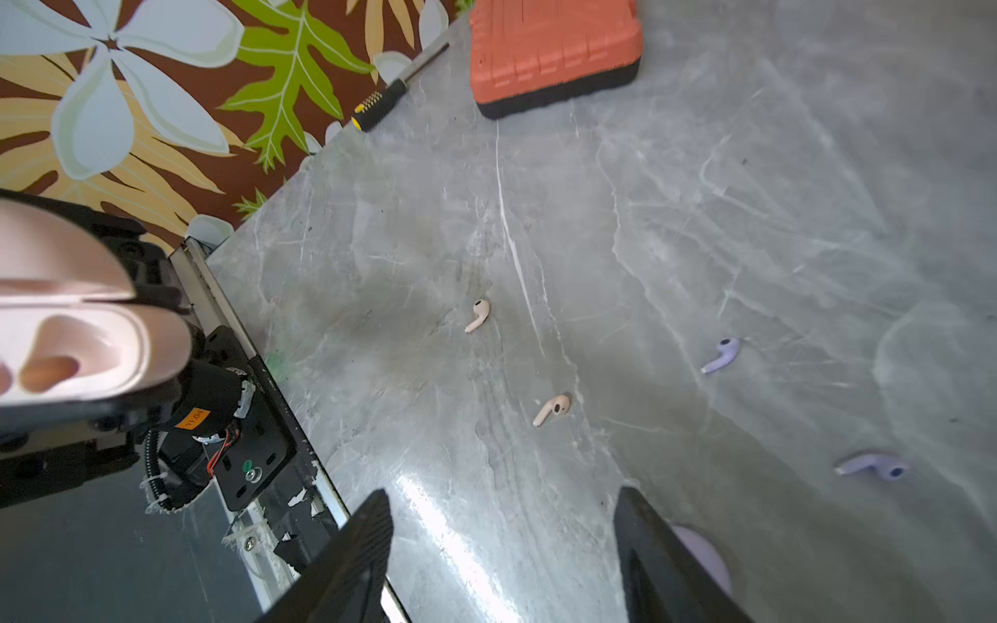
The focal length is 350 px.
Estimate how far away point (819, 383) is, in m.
0.238
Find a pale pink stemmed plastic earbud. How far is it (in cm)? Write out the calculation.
Position in the image: (558, 403)
Edges: (535, 418), (570, 398)
Apparent span = sqrt((570 - 535)^2 + (418 - 398)^2) = 40 px
Physical span: about 3.1 cm
Depth = focal length * physical span / apparent span = 350 * 3.1 / 40 = 27.1 cm
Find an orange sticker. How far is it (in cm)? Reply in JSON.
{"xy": [199, 414], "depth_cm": 31.1}
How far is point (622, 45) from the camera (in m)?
0.362
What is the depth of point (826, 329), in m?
0.250
